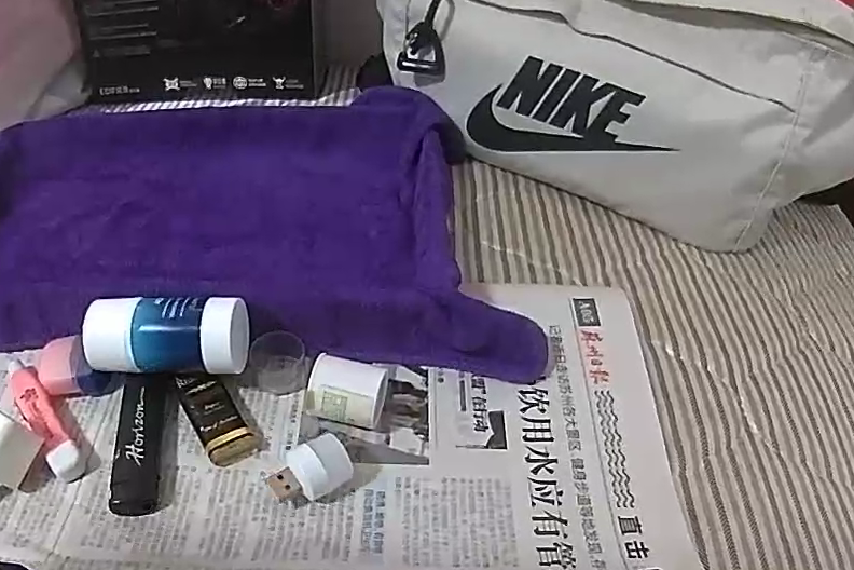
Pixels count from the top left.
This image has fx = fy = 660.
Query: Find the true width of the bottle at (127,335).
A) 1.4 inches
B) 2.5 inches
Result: A
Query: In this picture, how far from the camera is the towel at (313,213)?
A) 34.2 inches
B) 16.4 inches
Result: B
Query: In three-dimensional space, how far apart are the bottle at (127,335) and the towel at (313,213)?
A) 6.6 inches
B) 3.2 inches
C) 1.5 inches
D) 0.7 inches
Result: A
